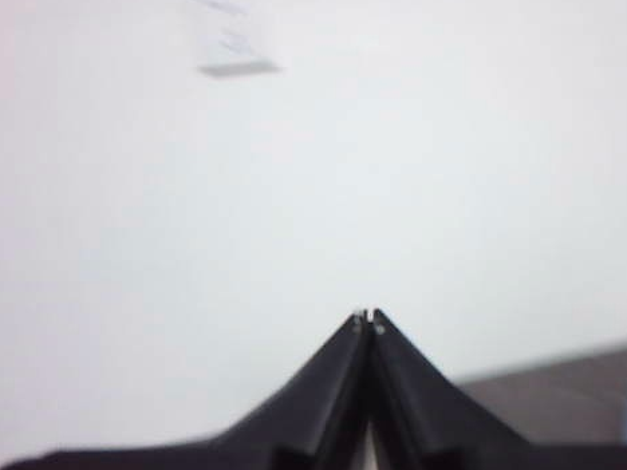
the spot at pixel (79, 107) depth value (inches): 29.1
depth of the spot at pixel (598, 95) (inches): 32.4
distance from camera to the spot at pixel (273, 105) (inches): 30.3
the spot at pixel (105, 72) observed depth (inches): 28.9
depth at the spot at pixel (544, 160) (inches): 32.7
